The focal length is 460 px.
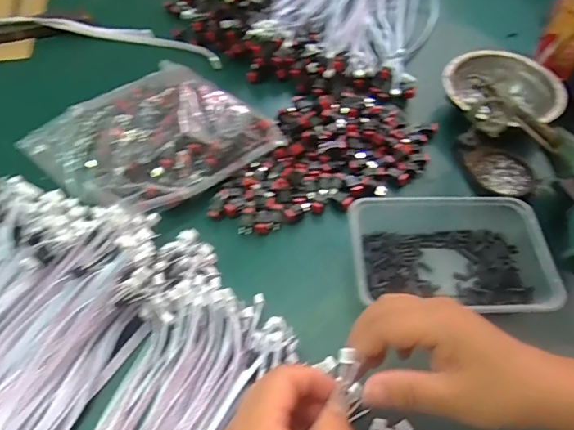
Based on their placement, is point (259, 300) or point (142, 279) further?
point (259, 300)

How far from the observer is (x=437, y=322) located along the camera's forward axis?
0.256m

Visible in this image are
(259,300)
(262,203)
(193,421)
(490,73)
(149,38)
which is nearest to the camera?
(193,421)

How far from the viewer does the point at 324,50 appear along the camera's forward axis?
1.799 feet

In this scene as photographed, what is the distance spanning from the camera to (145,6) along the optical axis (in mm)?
693

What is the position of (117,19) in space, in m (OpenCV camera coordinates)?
(-0.253, -0.293, 0.686)

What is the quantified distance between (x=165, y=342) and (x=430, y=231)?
0.840ft

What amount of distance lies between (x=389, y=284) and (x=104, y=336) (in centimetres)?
23.6

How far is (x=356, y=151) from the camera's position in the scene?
0.483 meters

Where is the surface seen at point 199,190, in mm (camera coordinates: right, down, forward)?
(-84, -24, 441)

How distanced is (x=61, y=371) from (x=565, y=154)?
18.01 inches

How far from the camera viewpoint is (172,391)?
329 mm

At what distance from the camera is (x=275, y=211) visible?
0.442 m

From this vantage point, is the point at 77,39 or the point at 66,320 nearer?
the point at 66,320

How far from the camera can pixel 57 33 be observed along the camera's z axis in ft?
1.975

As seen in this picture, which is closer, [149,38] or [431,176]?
[431,176]

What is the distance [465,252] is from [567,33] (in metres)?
0.295

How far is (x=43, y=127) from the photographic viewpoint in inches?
18.77

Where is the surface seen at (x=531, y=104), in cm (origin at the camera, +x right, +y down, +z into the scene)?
(27.0, -12.2, 50.0)

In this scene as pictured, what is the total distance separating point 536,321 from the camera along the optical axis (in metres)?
0.349

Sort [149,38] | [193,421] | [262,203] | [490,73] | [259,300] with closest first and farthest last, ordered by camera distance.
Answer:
[193,421], [259,300], [262,203], [490,73], [149,38]

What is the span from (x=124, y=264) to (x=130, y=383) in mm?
89

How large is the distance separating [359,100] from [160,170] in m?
0.236
